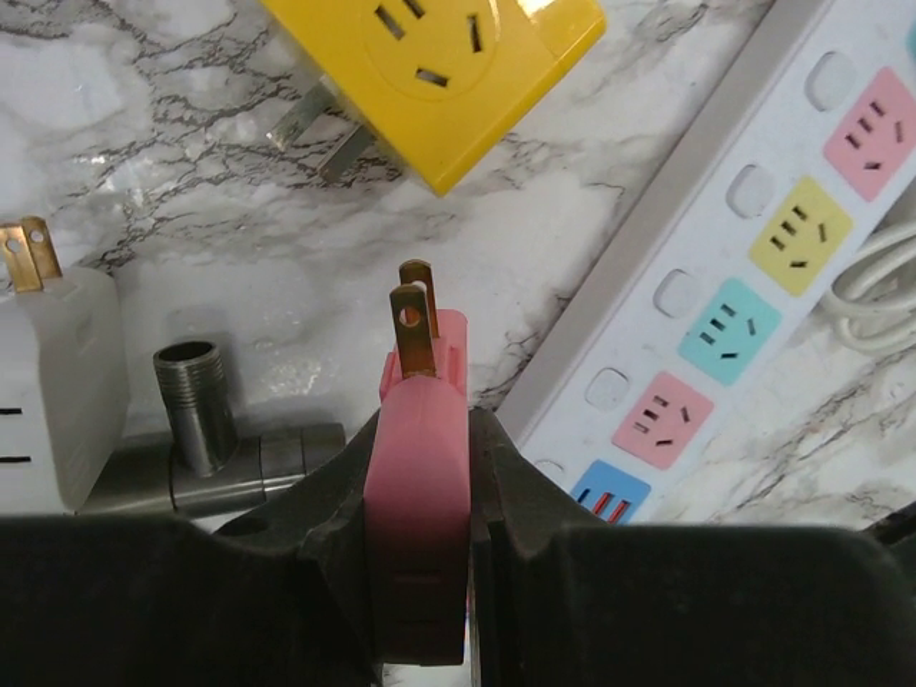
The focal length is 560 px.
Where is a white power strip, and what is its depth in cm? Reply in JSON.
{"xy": [796, 158], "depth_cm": 19.0}
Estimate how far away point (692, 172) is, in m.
0.19
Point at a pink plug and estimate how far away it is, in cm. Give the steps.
Location: (418, 480)
Opposite edges: (371, 463), (468, 463)
Span in pixels = 468 - 371 = 97 px
True span ≈ 1.6 cm
Distance = focal length * true span / span in pixels = 560 * 1.6 / 97 = 9.2 cm
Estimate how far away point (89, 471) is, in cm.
15.7
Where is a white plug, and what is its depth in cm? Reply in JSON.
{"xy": [62, 339], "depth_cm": 13.9}
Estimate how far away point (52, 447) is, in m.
0.13
